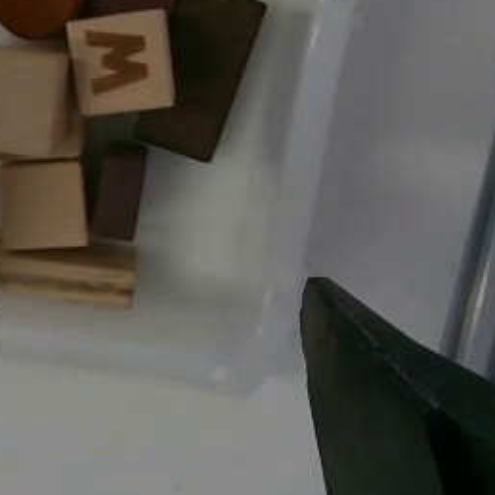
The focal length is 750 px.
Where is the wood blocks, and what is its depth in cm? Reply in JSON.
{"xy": [44, 203], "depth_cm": 26.0}
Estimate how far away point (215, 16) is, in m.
0.26
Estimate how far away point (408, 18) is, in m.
0.27
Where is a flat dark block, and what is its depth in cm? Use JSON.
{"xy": [203, 67], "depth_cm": 26.4}
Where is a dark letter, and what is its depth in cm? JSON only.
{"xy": [121, 60], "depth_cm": 23.4}
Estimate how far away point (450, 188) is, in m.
0.29
